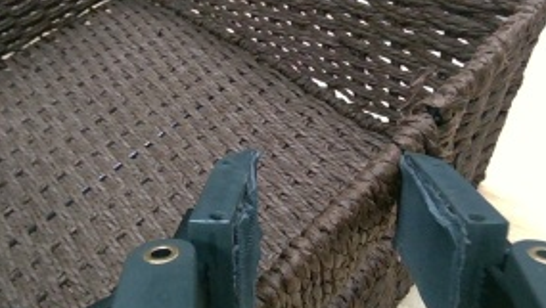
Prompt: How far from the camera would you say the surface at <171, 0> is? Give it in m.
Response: It's about 0.376m away.

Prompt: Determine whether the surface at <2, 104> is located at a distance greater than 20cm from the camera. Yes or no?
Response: yes

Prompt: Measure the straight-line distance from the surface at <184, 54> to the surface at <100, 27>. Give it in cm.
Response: ~9.7cm

